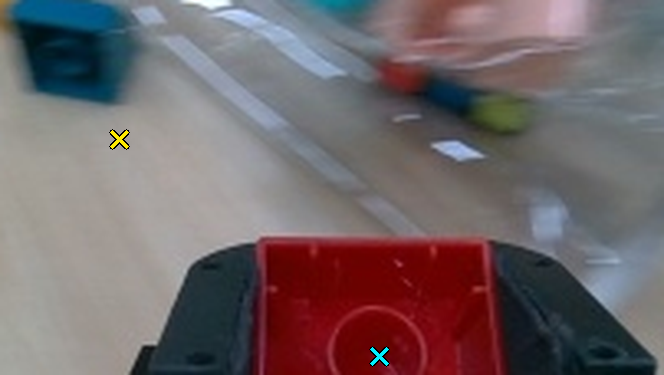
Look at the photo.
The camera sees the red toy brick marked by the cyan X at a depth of 0.092 m.
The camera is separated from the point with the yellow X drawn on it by 0.232 m.
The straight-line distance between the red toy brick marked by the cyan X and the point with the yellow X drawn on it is 0.163 m.
